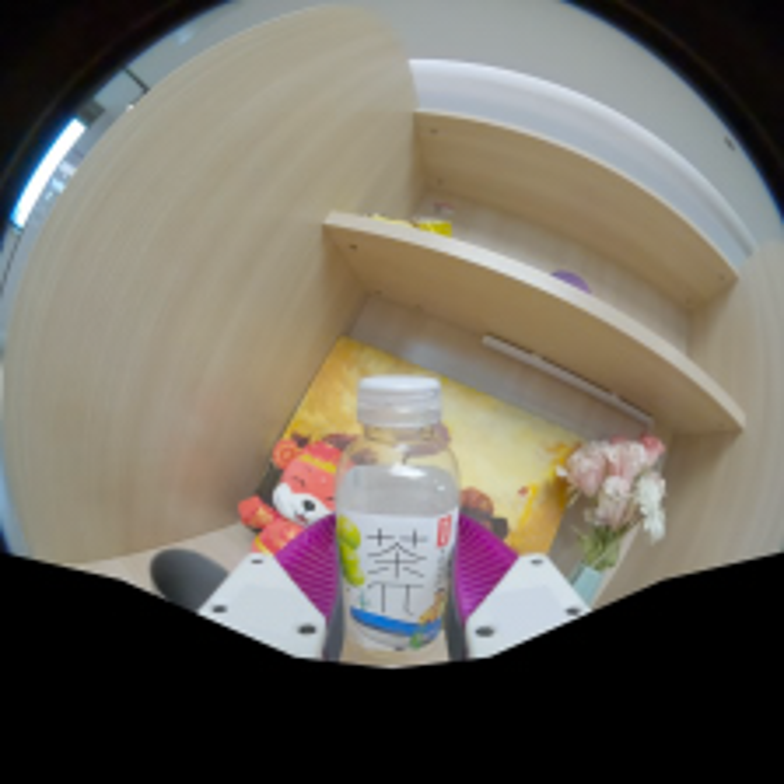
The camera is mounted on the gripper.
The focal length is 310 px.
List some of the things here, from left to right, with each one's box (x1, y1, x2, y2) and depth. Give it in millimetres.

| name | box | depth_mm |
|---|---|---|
| red and white plush toy | [238, 438, 350, 553] | 381 |
| yellow picture board | [280, 336, 581, 553] | 467 |
| wooden shelf | [326, 214, 746, 434] | 389 |
| yellow package | [371, 214, 452, 238] | 360 |
| pink and white flower bouquet | [556, 434, 665, 570] | 312 |
| light blue vase | [570, 564, 606, 606] | 322 |

